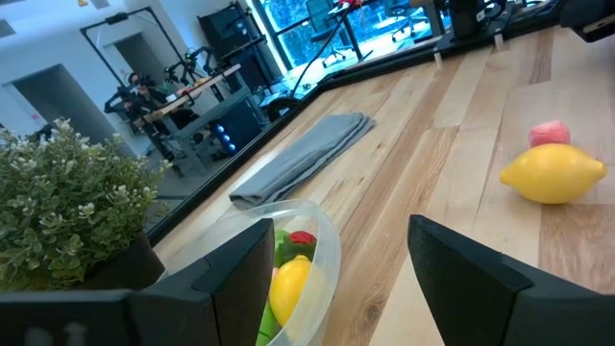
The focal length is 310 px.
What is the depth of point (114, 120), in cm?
370.3
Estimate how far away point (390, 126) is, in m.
0.48
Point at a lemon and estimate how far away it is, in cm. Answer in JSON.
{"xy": [553, 173], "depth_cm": 21.9}
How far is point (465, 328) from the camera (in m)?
0.07
